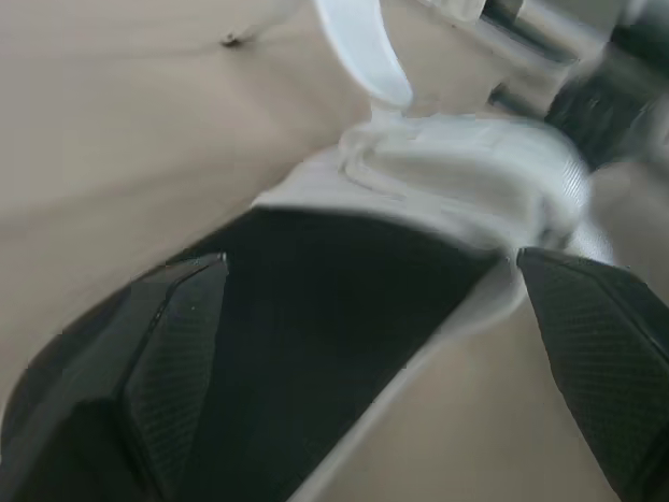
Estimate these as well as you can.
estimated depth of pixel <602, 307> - 70 mm
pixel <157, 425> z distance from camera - 62 mm
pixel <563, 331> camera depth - 82 mm
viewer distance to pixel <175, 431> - 69 mm
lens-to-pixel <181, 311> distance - 73 mm
